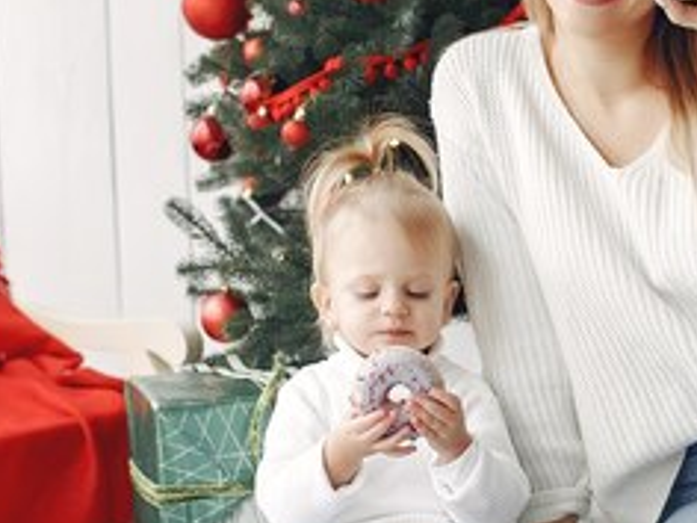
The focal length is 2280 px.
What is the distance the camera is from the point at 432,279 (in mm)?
2587

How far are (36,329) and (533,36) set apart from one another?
1011mm

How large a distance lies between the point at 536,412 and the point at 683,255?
0.26 metres

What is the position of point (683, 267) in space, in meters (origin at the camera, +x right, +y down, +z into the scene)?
(0.38, 0.01, 2.54)

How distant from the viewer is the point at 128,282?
3581 millimetres

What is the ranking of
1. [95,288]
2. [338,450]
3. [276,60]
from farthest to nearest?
[95,288], [276,60], [338,450]

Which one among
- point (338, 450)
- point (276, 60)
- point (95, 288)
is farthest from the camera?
point (95, 288)

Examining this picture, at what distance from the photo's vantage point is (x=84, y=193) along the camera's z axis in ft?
11.7

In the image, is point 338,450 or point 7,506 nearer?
point 338,450

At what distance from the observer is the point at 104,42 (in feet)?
11.6

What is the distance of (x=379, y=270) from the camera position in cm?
255

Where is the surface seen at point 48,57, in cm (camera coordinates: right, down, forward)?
(-46, -31, 354)

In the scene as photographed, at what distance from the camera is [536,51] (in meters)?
2.66

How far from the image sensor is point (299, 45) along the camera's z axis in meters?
2.83

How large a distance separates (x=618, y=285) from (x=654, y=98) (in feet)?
0.74

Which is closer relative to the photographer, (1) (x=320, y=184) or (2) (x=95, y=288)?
(1) (x=320, y=184)

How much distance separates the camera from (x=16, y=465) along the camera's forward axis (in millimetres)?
2986

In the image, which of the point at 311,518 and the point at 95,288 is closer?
the point at 311,518

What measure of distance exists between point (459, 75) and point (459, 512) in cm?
52

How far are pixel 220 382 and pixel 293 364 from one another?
0.10 metres

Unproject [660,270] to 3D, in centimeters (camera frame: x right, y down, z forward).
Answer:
(35, 1, 256)

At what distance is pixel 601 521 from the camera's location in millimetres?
3291

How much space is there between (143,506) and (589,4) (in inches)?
35.2
